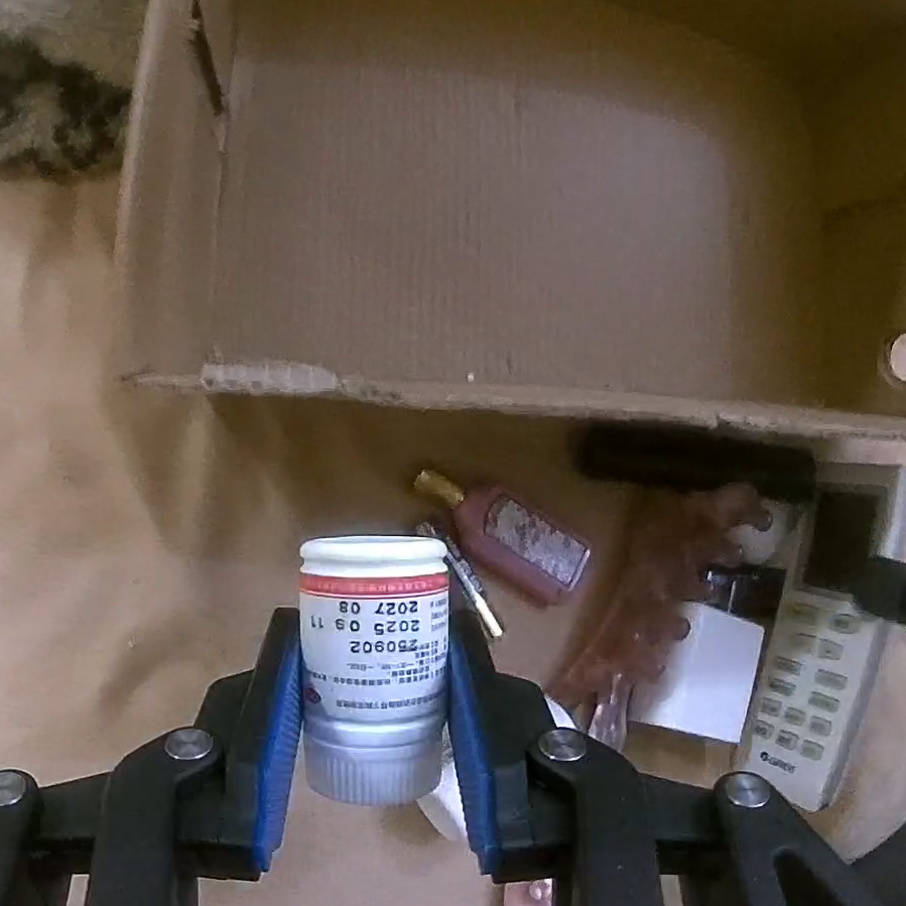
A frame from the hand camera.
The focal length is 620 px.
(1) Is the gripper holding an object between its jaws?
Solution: Yes, the gripper is holding an object between its jaws.
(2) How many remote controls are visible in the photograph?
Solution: One remote control
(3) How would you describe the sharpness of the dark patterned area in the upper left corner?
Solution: The dark patterned area in the upper left corner appears blurry and lacks fine detail.
(4) Width of the small white medicine bottle seen at <373, 664> please. Report lengths in meters.
Solution: 0.023m
(5) Kindly provide the distance between the open cardboard box seen at <281, 81> and the brownish hair clip seen at <643, 616>. Report lengths in meters.
Solution: 0.224m
(6) What distance is the brownish hair clip seen at <643, 616> from the camera at in meters?
Solution: 0.188m
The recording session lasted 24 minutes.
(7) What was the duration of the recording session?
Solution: 24 minutes
